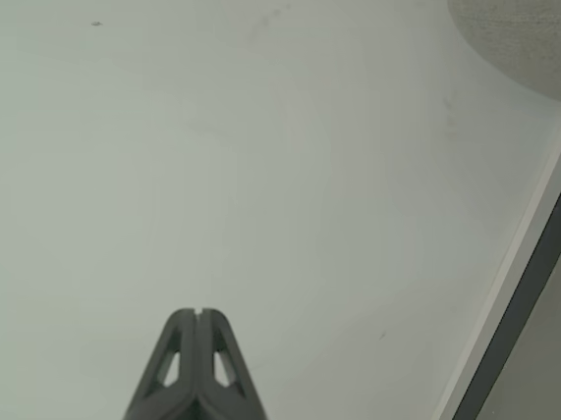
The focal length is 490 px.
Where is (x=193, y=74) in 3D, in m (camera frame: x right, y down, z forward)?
(-0.093, -0.139, 0.511)

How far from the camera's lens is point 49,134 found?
49.9 centimetres

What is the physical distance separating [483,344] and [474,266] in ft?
0.412

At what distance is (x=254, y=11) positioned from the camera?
0.505m

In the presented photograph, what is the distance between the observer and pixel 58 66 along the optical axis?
0.480 metres

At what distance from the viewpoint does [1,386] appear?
1.905 ft

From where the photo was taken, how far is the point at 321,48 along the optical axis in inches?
20.89

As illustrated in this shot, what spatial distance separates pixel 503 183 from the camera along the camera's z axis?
0.626 m

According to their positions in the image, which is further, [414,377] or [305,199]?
[414,377]

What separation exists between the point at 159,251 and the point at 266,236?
132 mm

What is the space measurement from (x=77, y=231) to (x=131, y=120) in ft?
0.476

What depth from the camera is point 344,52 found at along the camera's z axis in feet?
1.762

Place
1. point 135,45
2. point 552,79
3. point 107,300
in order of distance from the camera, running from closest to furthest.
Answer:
point 552,79, point 135,45, point 107,300

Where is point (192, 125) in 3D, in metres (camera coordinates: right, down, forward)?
(-0.098, -0.091, 0.527)

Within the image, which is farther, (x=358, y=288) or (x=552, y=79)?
(x=358, y=288)

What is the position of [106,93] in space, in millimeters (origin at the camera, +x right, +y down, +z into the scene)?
(-182, -122, 498)

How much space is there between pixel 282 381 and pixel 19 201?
425mm

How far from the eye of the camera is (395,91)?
56.1cm

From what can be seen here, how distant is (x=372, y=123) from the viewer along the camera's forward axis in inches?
22.34

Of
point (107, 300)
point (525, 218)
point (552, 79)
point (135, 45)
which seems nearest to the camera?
point (552, 79)

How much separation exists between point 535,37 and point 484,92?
0.282m

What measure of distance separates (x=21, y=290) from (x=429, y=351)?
0.567 meters

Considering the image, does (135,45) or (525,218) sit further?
(525,218)
